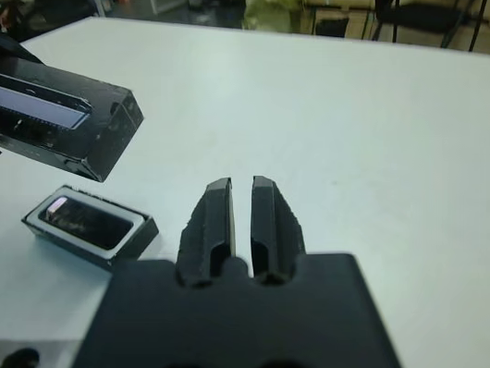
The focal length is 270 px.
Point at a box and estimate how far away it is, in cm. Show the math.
Pixel: (141, 235)
Endpoints: (76, 254), (102, 199)
Size in the image = √((102 − 76)² + (254 − 199)²) = 61 px
Actual size ≈ 5.0 cm
Depth = focal length × actual size / size in the image = 270 × 5.0 / 61 = 22.1 cm
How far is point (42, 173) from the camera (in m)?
0.31
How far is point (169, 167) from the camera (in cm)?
30.4
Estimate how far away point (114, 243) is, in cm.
20.9
